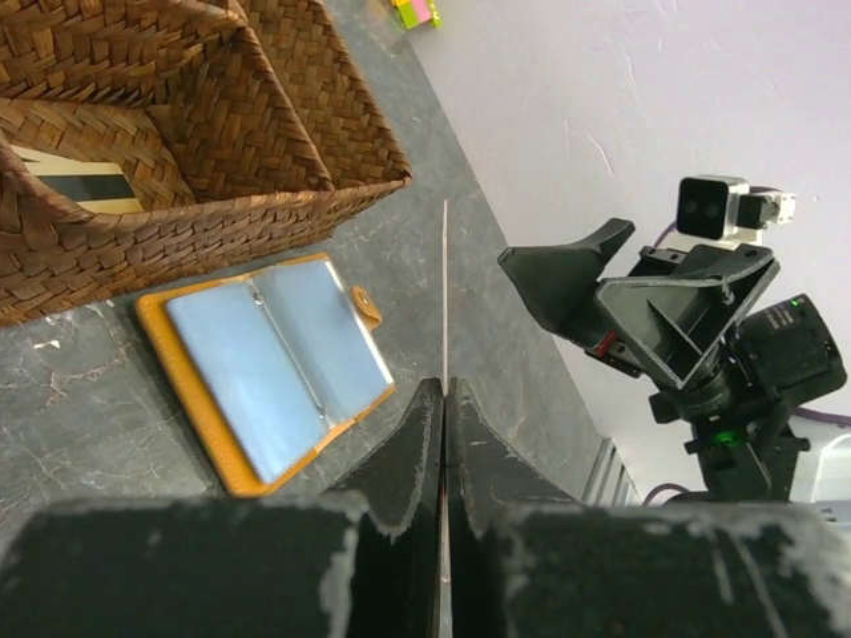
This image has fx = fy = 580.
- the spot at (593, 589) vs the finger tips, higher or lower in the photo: lower
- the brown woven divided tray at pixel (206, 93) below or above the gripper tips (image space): above
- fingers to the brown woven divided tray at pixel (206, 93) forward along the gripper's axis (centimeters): 19.6
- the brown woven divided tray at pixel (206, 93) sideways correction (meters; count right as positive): -0.123
